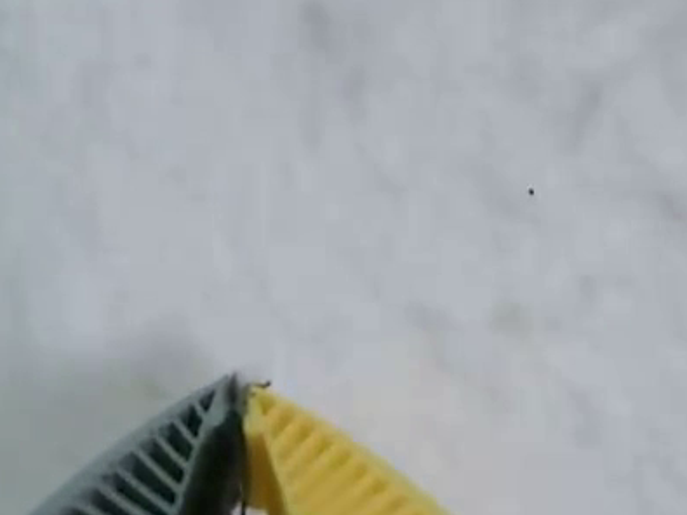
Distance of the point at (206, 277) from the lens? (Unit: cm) Around 13.4 centimetres.
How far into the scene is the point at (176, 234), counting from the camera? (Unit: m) Around 0.134 metres.
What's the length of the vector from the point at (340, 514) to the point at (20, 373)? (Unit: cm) Around 6.6 centimetres.
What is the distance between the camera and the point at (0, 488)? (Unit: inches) Around 5.1 inches.
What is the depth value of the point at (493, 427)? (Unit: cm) Around 13.2 centimetres.
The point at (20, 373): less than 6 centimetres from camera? Nope.
